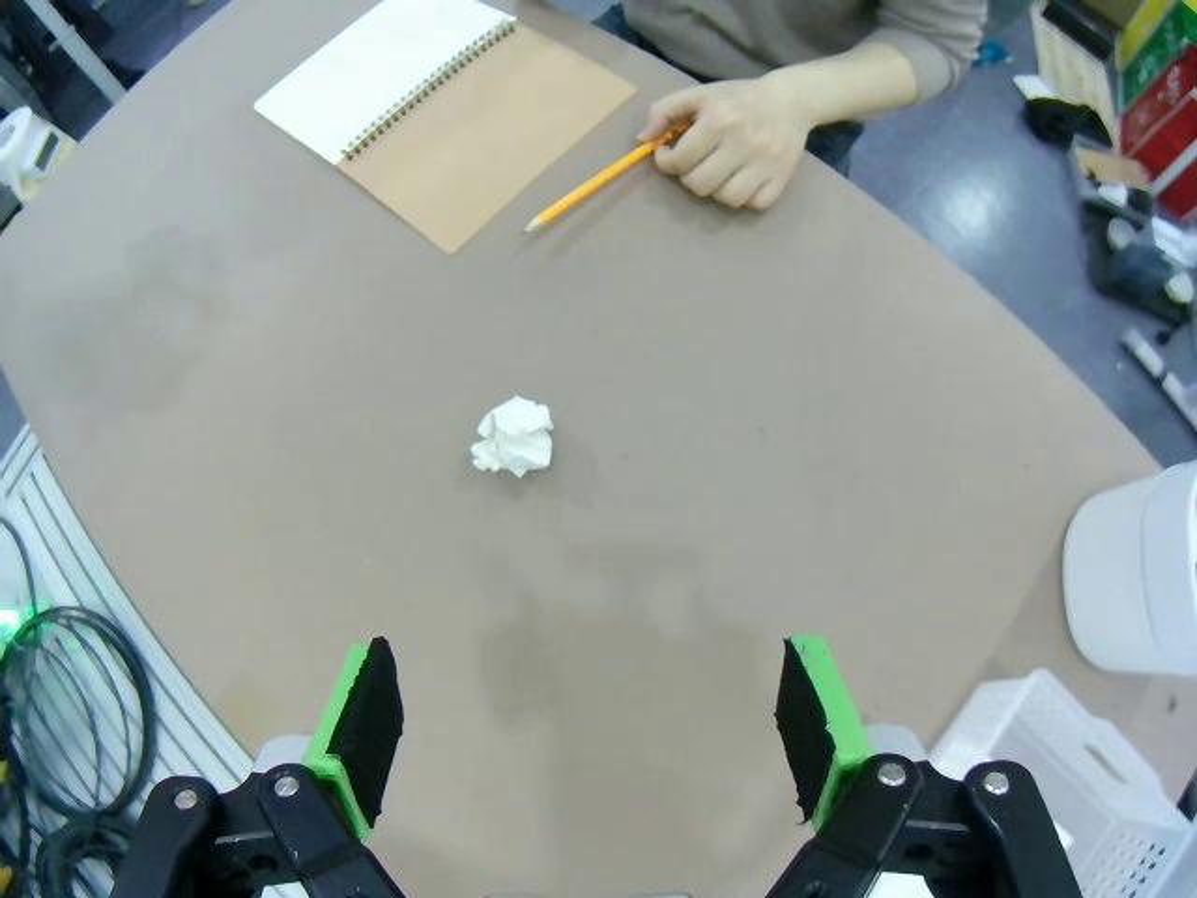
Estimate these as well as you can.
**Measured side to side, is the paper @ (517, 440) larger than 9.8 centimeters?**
No

